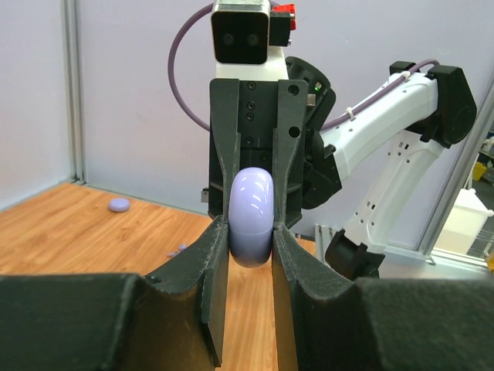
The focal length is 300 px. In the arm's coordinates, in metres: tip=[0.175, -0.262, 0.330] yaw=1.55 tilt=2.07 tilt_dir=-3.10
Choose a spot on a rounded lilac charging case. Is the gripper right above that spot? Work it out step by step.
Rounded lilac charging case: at (251, 212)
Going straight down, the gripper lands at: (250, 225)
Offset right in the picture ≈ -0.002 m
Offset up in the picture ≈ -0.019 m (measured in the arm's xy plane; from this camera angle, the point appears above the landing spot)
Picture right, in the arm's axes = (cos(yaw), sin(yaw)) = (cos(1.55), sin(1.55)) = (0.021, 1.000)
Picture up, in the arm's axes = (-sin(yaw), cos(yaw)) = (-1.000, 0.021)
Move = offset right × picture right + offset up × picture up = -0.002 × (0.021, 1.000) + (-0.019) × (-1.000, 0.021) = (0.019, -0.002) m
Goal = tip + move = (0.175, -0.262) + (0.019, -0.002) = (0.194, -0.264) m
Distance to move = √(0.019² + (-0.002)²) = 0.019 m
Lined up (within 0.02 m)? 0.019 < 0.02, so yes
